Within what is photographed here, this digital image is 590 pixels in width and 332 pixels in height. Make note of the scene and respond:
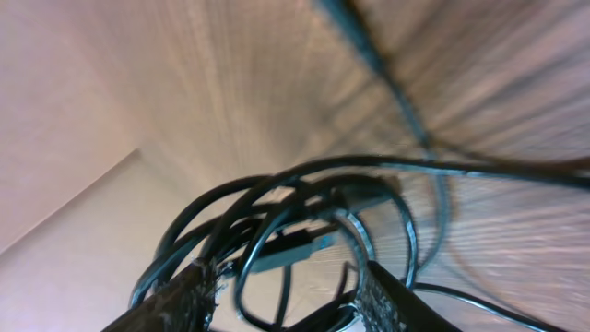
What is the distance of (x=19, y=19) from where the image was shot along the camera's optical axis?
0.361 m

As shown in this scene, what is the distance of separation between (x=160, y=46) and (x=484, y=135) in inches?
8.46

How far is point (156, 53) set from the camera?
234 mm

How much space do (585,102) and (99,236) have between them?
0.937m

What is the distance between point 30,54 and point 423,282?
54.3cm

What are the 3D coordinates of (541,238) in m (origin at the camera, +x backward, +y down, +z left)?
(-0.117, 0.029, -0.098)

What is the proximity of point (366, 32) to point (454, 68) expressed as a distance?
31mm

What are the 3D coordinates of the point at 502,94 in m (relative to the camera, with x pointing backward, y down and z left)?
(-0.087, -0.021, -0.062)

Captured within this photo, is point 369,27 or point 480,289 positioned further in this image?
point 480,289

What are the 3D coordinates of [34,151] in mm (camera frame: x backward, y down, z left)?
(-531, -23, 462)

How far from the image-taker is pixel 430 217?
0.155 metres

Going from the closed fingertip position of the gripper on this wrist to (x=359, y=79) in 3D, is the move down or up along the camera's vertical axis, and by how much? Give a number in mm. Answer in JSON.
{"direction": "up", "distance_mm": 68}

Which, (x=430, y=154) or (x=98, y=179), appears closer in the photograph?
(x=430, y=154)

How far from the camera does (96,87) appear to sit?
1.745ft

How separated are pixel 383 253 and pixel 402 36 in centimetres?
17.7

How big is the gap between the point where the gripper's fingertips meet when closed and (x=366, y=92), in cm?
7.5

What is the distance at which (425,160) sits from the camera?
0.127m

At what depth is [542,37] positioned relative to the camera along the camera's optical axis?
0.235ft

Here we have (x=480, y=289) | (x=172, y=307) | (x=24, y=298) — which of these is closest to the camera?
(x=172, y=307)

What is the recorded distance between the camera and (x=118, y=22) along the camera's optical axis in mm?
239

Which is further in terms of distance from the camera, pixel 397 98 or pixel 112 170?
pixel 112 170

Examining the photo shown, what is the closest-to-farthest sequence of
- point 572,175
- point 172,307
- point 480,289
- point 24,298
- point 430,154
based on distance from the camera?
point 172,307 → point 572,175 → point 430,154 → point 480,289 → point 24,298

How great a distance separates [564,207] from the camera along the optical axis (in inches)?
3.97

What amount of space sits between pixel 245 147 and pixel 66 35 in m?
0.333

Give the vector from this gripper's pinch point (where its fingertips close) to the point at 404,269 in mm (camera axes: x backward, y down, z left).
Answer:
(-130, 45, -85)

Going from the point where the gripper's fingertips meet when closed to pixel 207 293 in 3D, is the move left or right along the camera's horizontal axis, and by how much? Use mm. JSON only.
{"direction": "left", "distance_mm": 23}

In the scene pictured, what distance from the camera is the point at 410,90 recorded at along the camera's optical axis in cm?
10.7
